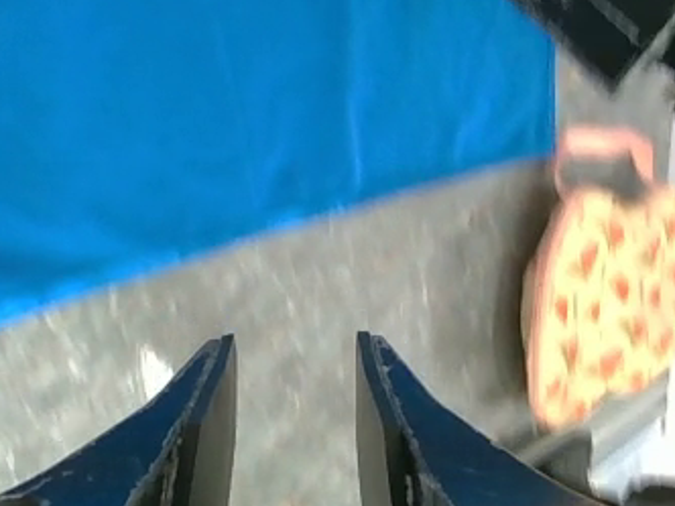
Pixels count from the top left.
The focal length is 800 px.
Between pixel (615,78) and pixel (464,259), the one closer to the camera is pixel (615,78).
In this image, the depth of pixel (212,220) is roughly 15 inches.
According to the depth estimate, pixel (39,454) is 13 inches from the camera.
